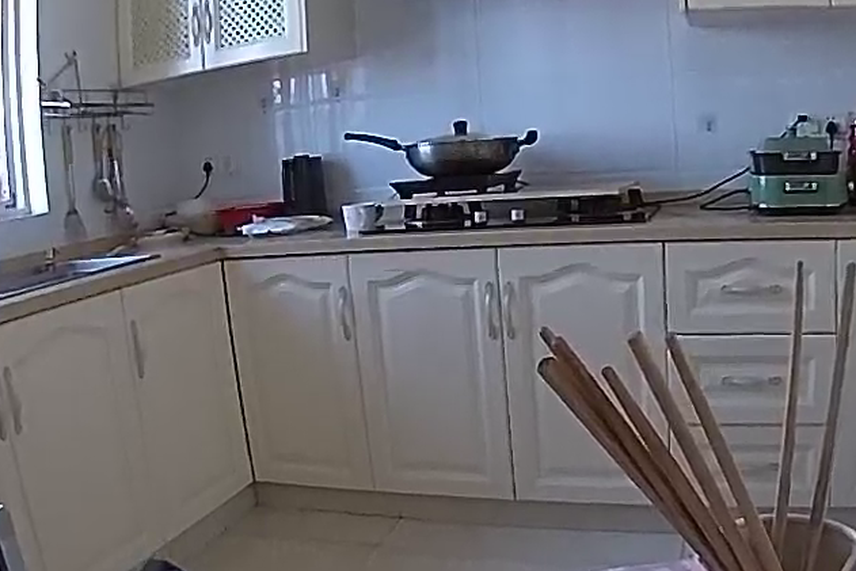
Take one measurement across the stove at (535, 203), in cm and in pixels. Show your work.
Actual size ≈ 70.2 cm
Edge pixels: (385, 209), (645, 199)
Size in pixels = √((645 − 385)² + (209 − 199)²) = 260 px
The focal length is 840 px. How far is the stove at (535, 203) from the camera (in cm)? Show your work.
Distance = focal length × actual size ÷ size in pixels = 840 × 70.2 ÷ 260 = 226.8 cm
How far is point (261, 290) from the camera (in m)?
2.206
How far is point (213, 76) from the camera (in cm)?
266.2
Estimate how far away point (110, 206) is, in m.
2.472
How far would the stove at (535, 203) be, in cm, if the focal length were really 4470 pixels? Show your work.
Distance = focal length × actual size ÷ size in pixels = 4470 × 70.2 ÷ 260 = 1206.9 cm
